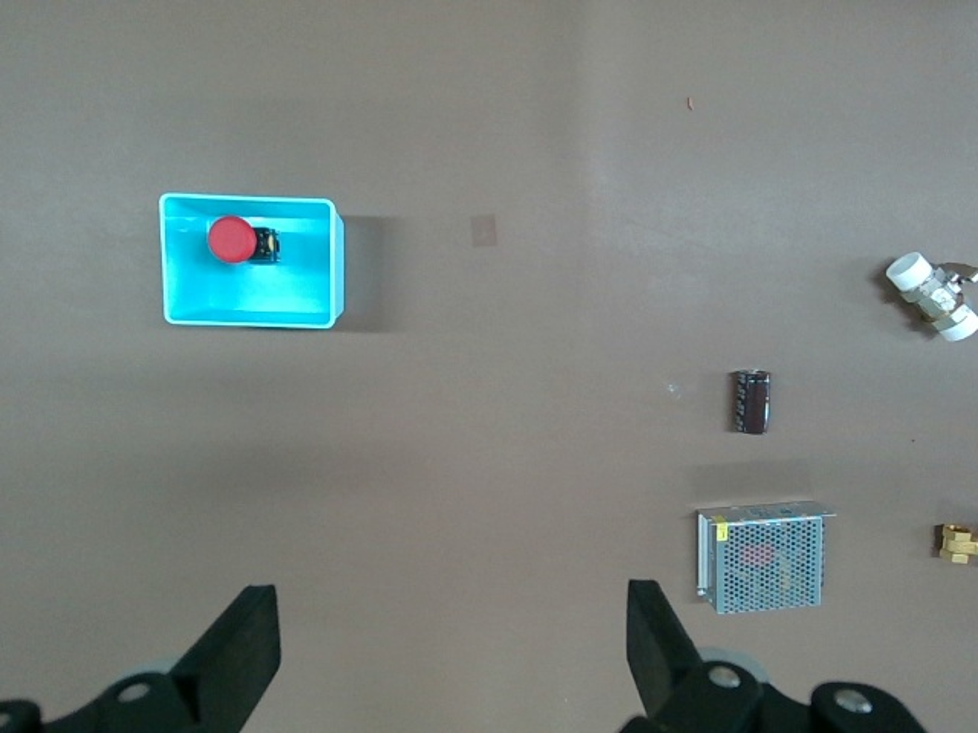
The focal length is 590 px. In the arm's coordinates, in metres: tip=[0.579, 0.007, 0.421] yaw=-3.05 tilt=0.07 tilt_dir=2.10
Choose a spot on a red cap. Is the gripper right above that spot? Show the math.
Red cap: at (233, 240)
Where the gripper would land: (470, 370)
Error right in the picture ~ -0.192 m
Error up in the picture ~ 0.125 m
Picture right, in the arm's axes = (cos(yaw), sin(yaw)) = (cos(-3.05), sin(-3.05)) = (-0.996, -0.091)
Picture up, in the arm's axes = (-sin(yaw), cos(yaw)) = (0.091, -0.996)
Move = error right * picture right + error up * picture up = -0.192 * (-0.996, -0.091) + 0.125 * (0.091, -0.996) = (0.203, -0.107) m
New position = tip + move = (0.579, 0.007) + (0.203, -0.107) = (0.782, -0.100) m
Distance to move = sqrt(0.203**2 + (-0.107)**2) = 0.229 m
Lined up (within 0.02 m)? 0.229 >= 0.02, so no
